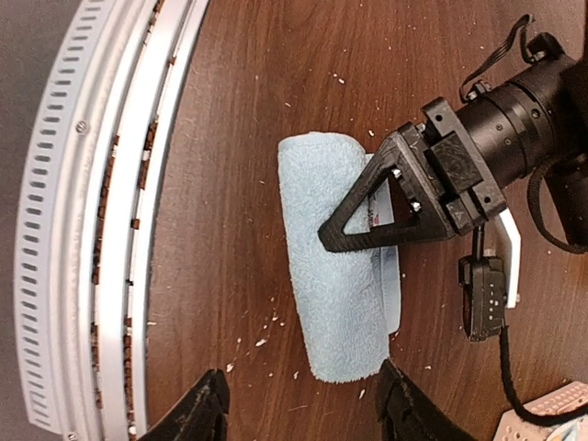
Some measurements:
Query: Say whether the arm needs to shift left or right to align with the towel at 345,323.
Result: right
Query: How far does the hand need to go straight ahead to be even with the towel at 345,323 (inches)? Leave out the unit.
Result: 3.1
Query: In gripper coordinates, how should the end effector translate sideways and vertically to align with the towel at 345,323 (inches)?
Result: 1.1 to the right; 1.8 down
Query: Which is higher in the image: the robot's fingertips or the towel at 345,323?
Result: the towel at 345,323
